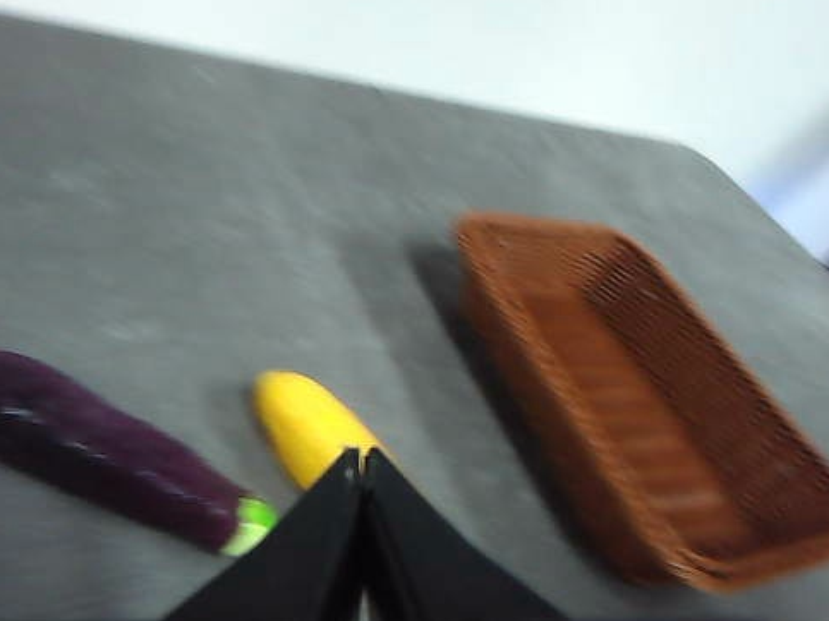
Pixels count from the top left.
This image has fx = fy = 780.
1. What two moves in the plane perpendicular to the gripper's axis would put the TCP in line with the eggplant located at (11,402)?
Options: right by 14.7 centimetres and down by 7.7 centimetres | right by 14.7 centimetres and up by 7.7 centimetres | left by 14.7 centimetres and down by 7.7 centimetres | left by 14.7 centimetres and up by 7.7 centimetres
left by 14.7 centimetres and down by 7.7 centimetres
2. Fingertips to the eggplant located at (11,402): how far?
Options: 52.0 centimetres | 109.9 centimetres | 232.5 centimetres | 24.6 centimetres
24.6 centimetres
